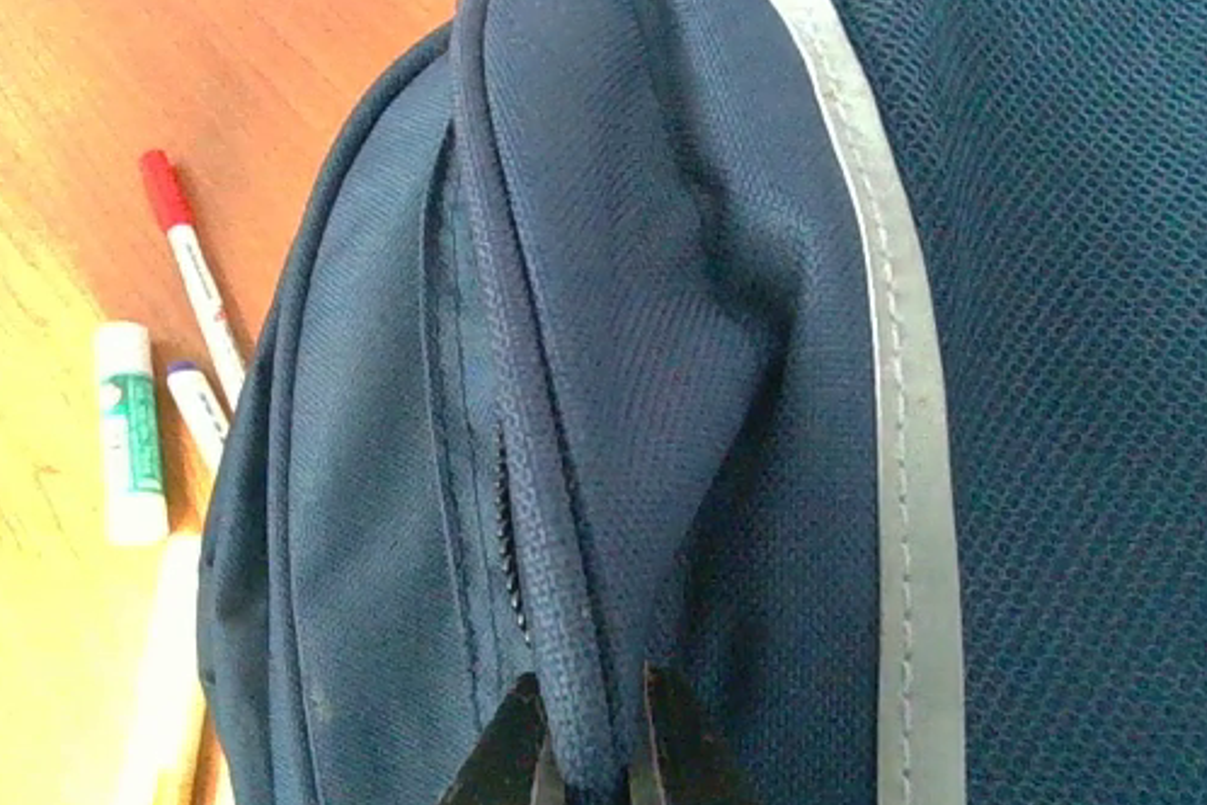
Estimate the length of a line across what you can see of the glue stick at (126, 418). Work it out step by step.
True size ≈ 8.4 cm
Edges: (116, 322), (139, 544)
Apparent size = √((139 − 116)² + (544 − 322)²) = 223 px
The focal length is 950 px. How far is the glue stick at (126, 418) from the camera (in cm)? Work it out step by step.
Depth = focal length × true size / apparent size = 950 × 8.4 / 223 = 35.8 cm
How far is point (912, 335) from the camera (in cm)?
11.9
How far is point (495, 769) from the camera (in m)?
0.069
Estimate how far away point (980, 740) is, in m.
0.110
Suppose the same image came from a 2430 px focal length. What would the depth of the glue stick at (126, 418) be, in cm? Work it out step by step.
Depth = focal length × true size / apparent size = 2430 × 8.4 / 223 = 91.5 cm
